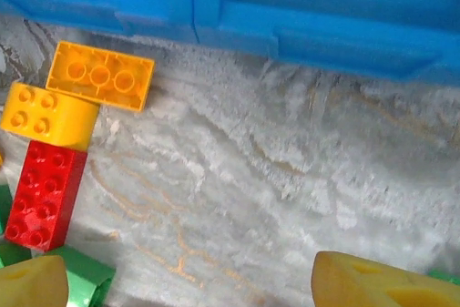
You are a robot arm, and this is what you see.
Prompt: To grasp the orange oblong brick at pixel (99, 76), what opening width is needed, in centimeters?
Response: About 3.2 cm.

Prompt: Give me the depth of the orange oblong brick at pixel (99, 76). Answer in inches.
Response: I'd estimate 8.6 in.

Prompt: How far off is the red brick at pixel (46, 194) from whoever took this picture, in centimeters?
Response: Close to 21.5 cm.

